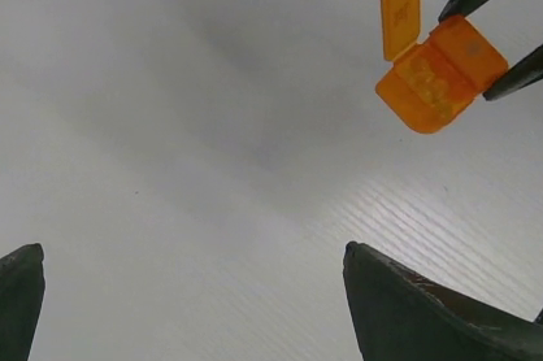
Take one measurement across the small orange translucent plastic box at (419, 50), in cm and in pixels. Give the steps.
Physical span ≈ 5.5 cm
Endpoints: (377, 90), (457, 16)
Apparent span = √((457 - 377)² + (90 - 16)²) = 109 px
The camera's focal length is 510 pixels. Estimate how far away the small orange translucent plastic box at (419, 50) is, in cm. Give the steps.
Depth = focal length × physical span / apparent span = 510 × 5.5 / 109 = 25.7 cm
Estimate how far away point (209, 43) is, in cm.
37.0
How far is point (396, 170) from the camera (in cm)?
35.9
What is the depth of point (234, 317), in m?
0.34
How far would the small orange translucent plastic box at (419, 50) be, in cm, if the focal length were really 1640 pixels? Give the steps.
Depth = focal length × physical span / apparent span = 1640 × 5.5 / 109 = 82.8 cm
